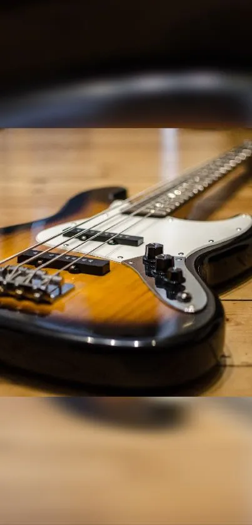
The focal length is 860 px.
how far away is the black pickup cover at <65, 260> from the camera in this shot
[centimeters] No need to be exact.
Roughly 83 cm from the viewpoint.
